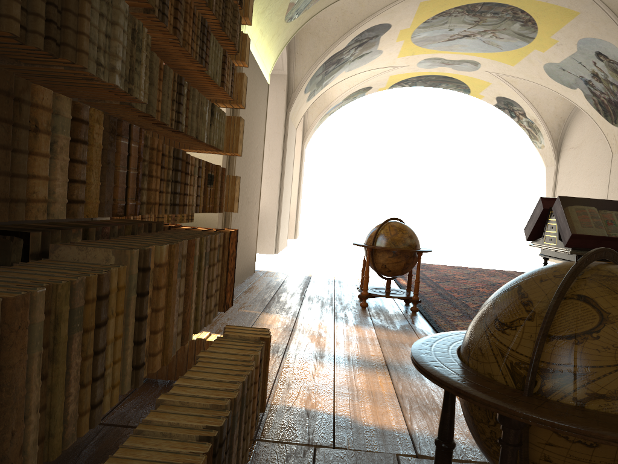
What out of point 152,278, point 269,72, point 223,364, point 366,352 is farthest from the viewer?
point 269,72

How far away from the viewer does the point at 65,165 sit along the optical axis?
4.71 feet

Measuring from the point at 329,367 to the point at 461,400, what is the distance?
315 cm

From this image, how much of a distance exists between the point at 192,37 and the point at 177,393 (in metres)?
1.70

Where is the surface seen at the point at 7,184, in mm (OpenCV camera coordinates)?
(-660, -127, 1172)

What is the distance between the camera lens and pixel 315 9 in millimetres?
11321

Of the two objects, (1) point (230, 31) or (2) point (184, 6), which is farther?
(1) point (230, 31)

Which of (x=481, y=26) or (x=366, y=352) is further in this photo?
(x=481, y=26)

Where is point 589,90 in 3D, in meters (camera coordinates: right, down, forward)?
(9.34, -5.07, 17.82)

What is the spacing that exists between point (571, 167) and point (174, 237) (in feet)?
73.6

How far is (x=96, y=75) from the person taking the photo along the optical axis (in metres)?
1.58

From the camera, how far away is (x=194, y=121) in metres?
2.90

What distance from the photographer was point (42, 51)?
4.37 feet

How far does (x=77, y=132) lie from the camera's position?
4.88ft

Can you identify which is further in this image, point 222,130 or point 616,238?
point 616,238

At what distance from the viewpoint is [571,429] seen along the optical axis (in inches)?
56.0

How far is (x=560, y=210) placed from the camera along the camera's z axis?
309 inches

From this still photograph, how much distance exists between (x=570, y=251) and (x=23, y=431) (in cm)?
761

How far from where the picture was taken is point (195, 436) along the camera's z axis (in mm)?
2098

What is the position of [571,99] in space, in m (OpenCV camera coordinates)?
(9.44, -5.13, 19.25)

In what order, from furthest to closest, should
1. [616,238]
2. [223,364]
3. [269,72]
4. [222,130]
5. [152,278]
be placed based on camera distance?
[269,72] > [616,238] > [222,130] > [223,364] > [152,278]

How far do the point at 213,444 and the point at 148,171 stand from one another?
112 centimetres

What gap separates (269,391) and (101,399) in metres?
2.58
